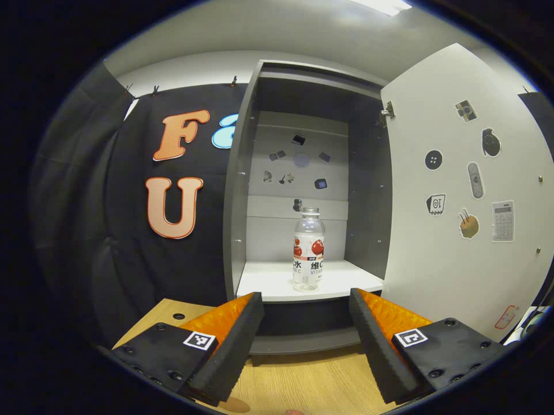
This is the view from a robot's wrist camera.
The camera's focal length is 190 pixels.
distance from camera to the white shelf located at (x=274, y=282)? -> around 15.7 in
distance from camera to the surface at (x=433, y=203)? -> around 9.2 in
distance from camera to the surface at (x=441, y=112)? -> around 7.2 in
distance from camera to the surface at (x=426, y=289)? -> around 8.4 in
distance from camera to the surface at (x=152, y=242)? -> around 28.8 in
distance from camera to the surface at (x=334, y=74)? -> around 14.4 in
